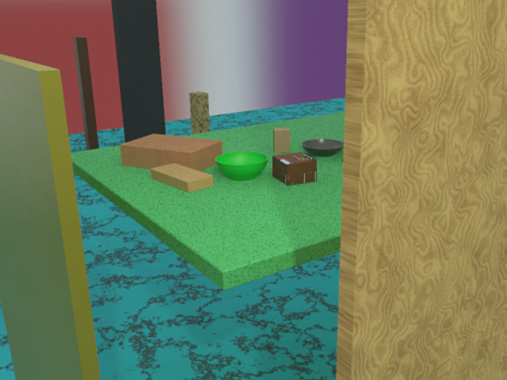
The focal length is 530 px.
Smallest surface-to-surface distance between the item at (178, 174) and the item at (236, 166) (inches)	1.2 inches
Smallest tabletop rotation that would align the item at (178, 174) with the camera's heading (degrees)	41°
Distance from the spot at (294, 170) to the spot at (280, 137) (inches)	10.3 inches
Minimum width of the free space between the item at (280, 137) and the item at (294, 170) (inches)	7.0 inches
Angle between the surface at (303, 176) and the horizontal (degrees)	90°
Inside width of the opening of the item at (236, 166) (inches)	4.1 inches
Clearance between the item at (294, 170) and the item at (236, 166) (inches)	0.3 inches
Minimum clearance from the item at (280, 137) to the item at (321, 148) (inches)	1.2 inches
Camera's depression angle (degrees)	18°
